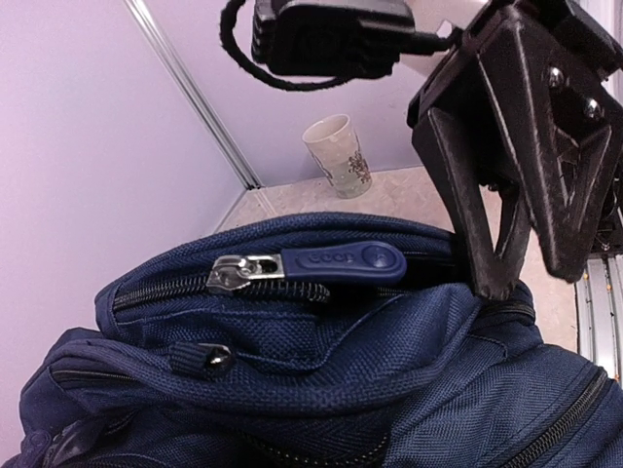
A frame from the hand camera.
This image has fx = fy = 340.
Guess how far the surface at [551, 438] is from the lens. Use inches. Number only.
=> 3
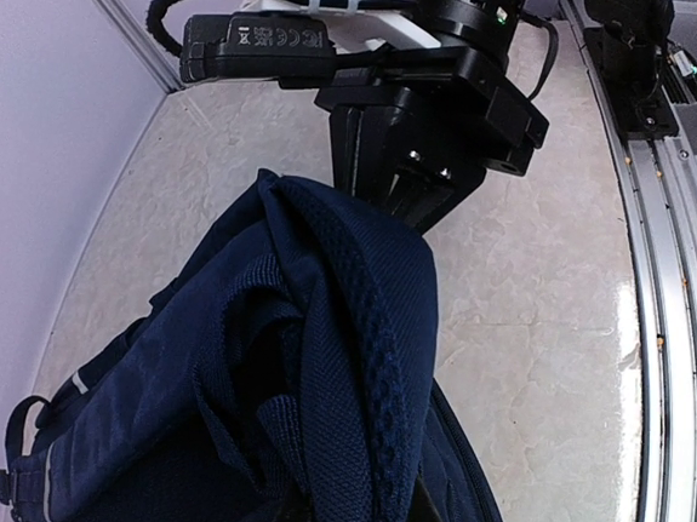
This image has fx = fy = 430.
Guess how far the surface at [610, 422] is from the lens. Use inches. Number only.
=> 10
